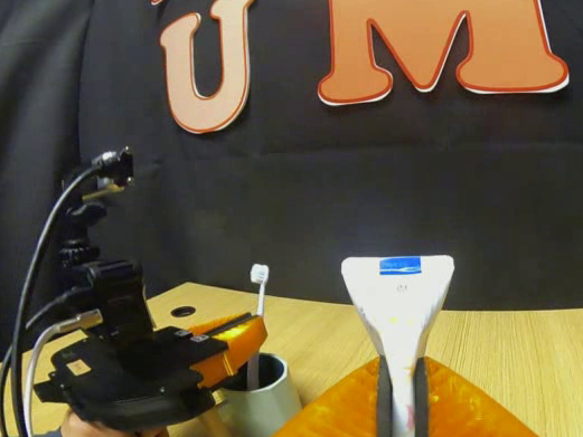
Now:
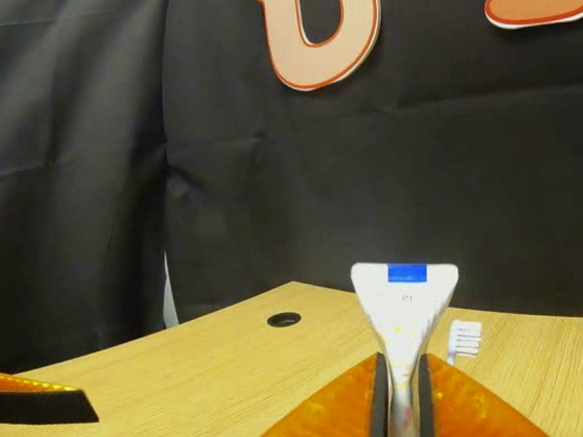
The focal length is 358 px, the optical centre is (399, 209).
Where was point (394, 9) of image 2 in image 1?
[259, 80]
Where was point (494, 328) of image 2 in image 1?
[330, 312]
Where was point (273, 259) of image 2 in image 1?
[172, 265]
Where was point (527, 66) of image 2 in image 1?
[345, 132]
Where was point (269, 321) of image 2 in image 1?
[172, 313]
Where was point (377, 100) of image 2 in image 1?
[246, 147]
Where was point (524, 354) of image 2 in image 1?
[347, 329]
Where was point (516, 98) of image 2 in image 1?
[336, 154]
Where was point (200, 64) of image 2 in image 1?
[112, 98]
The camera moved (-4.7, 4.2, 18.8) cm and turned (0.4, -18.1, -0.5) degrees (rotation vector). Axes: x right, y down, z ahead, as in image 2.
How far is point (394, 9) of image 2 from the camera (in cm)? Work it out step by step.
Same point in image 1: (259, 80)
Lens distortion: too large to triangulate
Estimated depth: about 38.3 cm
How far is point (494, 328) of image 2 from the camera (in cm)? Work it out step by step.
Same point in image 1: (330, 312)
Lens distortion: too large to triangulate
Estimated depth: about 40.1 cm
